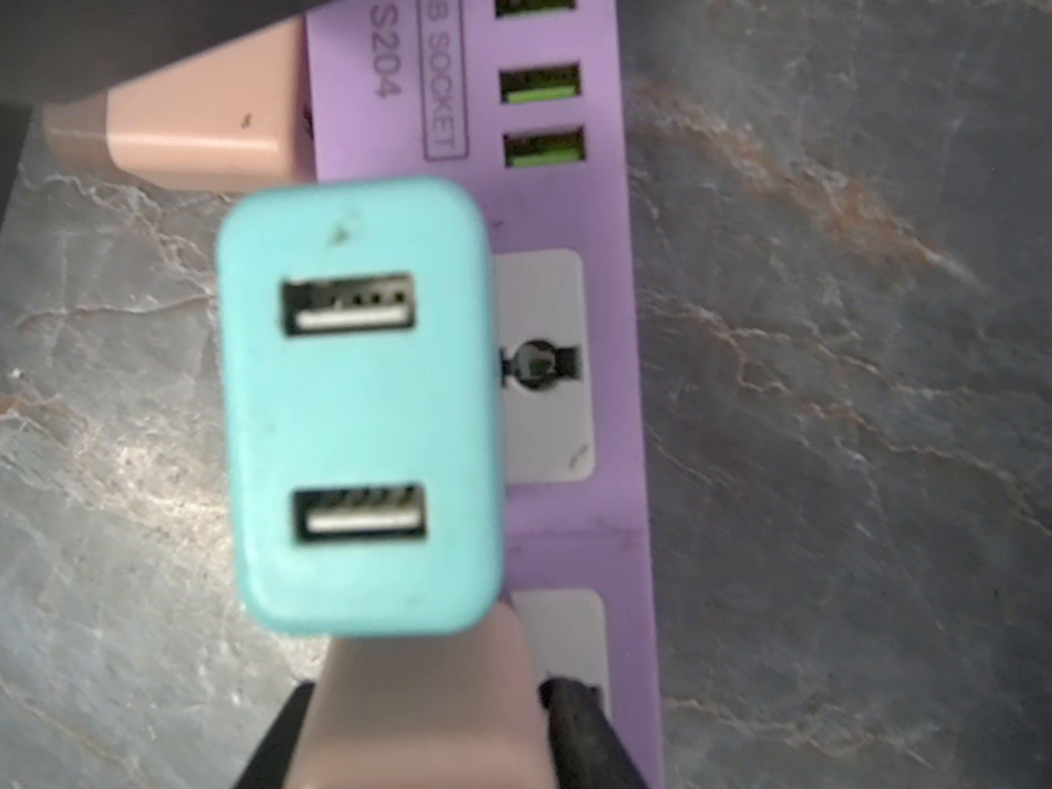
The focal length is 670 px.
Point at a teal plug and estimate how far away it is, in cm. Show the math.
Pixel: (352, 269)
Edge pixels: (228, 418), (499, 400)
Size in pixels = √((499 - 228)² + (418 - 400)²) = 272 px
True size ≈ 2.5 cm
Distance = focal length · true size / size in pixels = 670 · 2.5 / 272 = 6.2 cm
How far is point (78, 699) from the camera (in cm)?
14.5
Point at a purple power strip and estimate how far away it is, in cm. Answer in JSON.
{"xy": [411, 50], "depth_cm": 10.6}
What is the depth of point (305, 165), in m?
0.119
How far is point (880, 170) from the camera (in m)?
0.129
